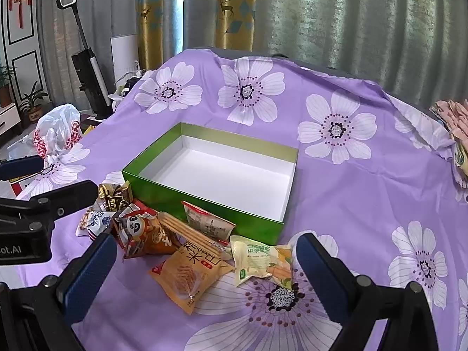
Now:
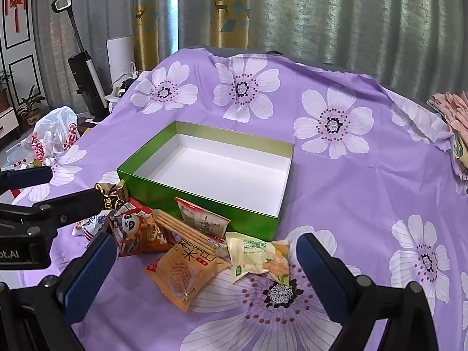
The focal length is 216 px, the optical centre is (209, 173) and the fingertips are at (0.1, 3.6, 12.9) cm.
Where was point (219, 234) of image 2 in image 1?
[223, 237]
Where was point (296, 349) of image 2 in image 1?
[296, 350]
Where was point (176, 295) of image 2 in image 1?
[180, 297]
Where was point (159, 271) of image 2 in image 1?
[164, 273]
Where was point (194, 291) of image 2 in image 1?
[199, 294]
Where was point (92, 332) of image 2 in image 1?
[93, 333]
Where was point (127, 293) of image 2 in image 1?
[130, 294]
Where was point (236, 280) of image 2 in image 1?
[240, 283]
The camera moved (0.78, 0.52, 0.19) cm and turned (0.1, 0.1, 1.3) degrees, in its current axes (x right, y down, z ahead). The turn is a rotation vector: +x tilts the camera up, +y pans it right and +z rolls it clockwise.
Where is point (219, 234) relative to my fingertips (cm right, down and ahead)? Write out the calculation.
Match in image 1: (223, 237)
Lens distortion: small
Corrected for the turn = (223, 237) rotated by (-0.1, -0.1, -1.3) degrees = (224, 237)
Parallax in x = 224 − 219 = 5 px, too small to triangulate
Depth ≈ 28.5 cm
Right of the camera ≈ 1.4 cm
Down from the camera ≈ 8.2 cm
From the fingertips = (right, down, depth) − fingertips = (1.4, 8.2, 28.5) − (0.1, 3.6, 12.9) = (1.3, 4.6, 15.6) cm
Would closing now pinch that exact spot? no
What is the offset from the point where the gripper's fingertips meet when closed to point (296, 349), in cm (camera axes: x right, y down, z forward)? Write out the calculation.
Match in image 1: (296, 350)
Lens distortion: too large to triangulate
Depth ≈ 17.1 cm
Right of the camera ≈ 10.1 cm
Down from the camera ≈ 20.3 cm
From the fingertips = (right, down, depth) − fingertips = (10.1, 20.3, 17.1) − (0.1, 3.6, 12.9) = (10.0, 16.7, 4.2) cm
Would closing now pinch that exact spot? no
